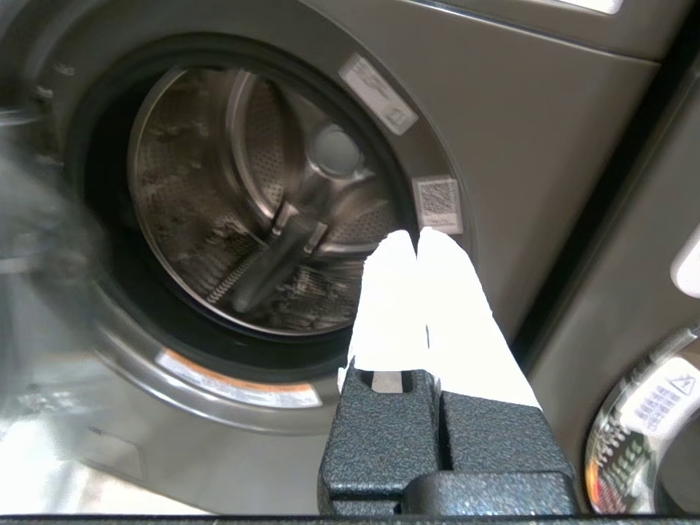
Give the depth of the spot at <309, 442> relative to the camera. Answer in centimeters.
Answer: roughly 67.4 centimeters
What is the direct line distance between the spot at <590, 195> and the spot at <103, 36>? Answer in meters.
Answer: roughly 0.493 meters
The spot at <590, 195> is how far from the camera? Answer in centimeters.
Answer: roughly 41.8 centimeters
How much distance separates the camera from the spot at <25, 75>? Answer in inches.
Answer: roughly 19.9 inches
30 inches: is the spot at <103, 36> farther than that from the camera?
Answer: nope
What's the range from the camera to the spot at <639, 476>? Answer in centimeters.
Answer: roughly 50.0 centimeters
